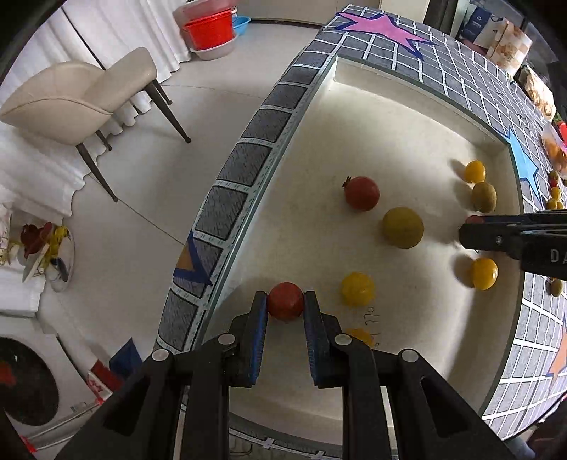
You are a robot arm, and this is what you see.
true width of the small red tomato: 1.9 cm
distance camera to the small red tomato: 10.9 cm
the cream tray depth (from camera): 16.0 cm
